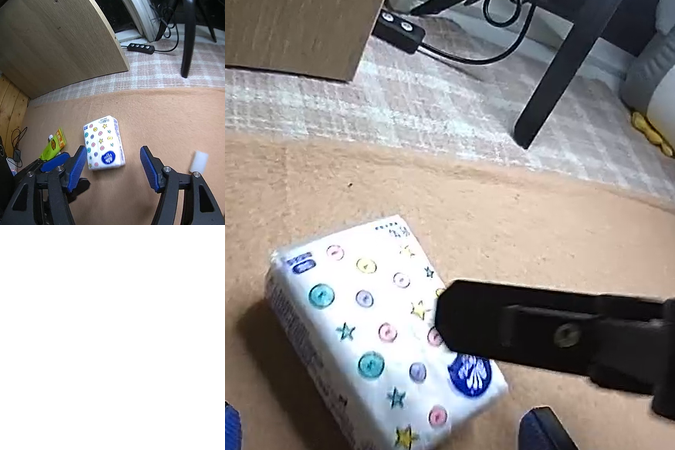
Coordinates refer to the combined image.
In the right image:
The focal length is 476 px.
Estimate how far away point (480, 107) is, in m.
0.288
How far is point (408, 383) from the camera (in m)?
0.140
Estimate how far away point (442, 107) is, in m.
0.269
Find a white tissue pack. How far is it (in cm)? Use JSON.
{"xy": [385, 347], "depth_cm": 14.3}
